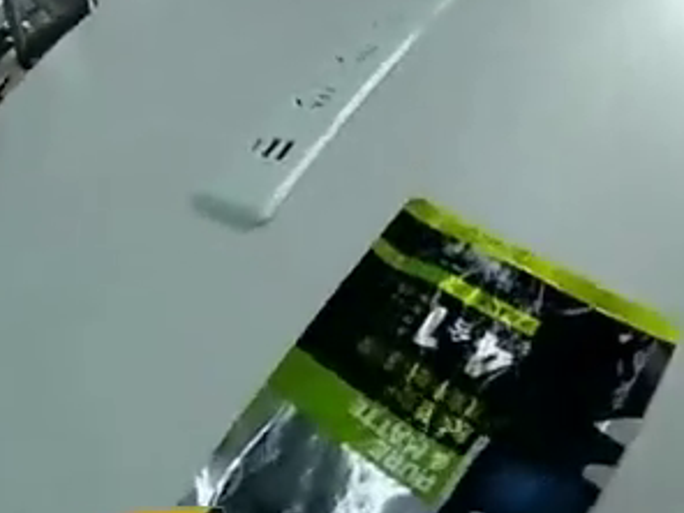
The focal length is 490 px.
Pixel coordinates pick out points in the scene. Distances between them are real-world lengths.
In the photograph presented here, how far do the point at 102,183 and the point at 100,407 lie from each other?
0.509ft

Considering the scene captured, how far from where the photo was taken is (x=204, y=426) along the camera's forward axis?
175mm

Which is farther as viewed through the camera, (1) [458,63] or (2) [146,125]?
(2) [146,125]

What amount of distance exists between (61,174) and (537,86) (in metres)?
0.332

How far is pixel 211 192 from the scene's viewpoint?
24.6 centimetres

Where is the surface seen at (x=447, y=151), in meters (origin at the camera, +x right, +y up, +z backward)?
(0.046, 0.047, -0.211)

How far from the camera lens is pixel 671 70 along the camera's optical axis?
203 millimetres

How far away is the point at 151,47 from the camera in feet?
1.319

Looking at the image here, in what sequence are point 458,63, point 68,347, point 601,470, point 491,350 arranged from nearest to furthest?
point 601,470
point 491,350
point 68,347
point 458,63

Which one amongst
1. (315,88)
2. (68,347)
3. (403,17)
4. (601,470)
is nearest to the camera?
(601,470)

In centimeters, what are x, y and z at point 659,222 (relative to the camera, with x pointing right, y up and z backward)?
(12.1, 1.5, -15.9)

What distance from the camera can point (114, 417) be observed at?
7.55 inches

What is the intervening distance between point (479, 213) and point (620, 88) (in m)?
0.107

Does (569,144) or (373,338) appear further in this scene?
(569,144)

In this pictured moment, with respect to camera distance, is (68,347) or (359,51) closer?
(68,347)

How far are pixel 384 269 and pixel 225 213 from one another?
0.302 feet

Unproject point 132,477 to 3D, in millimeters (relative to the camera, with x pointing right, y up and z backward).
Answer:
(-91, -86, -173)

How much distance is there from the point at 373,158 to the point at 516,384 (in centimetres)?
12.3

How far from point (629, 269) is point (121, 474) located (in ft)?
0.714

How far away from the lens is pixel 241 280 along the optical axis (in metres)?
0.207

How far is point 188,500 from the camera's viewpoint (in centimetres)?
16.1

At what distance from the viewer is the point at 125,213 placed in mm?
264

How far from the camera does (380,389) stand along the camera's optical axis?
159 millimetres
